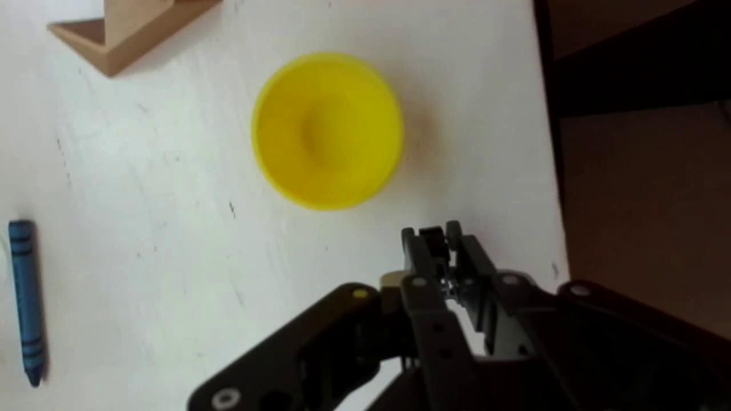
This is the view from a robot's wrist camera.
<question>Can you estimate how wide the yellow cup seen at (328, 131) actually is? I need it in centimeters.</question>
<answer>5.9</answer>
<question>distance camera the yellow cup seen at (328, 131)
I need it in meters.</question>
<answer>0.187</answer>
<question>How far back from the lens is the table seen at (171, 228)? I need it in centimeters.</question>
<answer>20.3</answer>
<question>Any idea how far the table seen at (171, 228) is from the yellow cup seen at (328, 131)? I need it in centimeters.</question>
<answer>9.1</answer>
